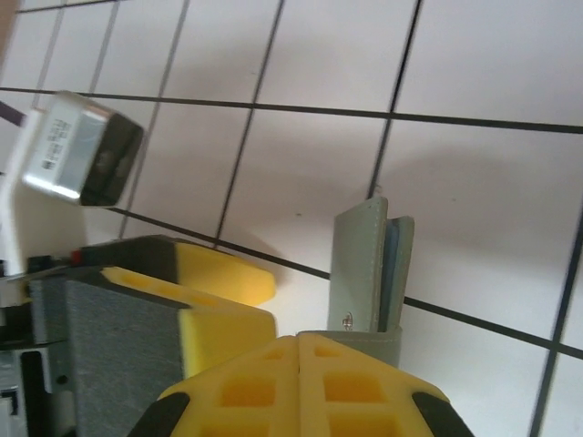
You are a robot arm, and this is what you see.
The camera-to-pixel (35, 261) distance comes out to 5.9 in.
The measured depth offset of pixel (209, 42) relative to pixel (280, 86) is 1.5 in.
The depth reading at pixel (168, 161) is 11.4 in.
